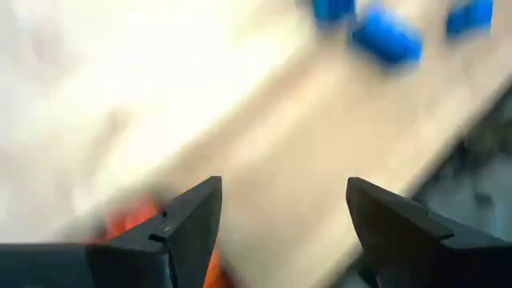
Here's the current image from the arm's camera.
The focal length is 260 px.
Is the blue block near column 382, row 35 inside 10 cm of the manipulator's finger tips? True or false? False
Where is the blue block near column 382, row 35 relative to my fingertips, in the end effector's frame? Right 10.1 cm / up 7.0 cm / forward 15.4 cm
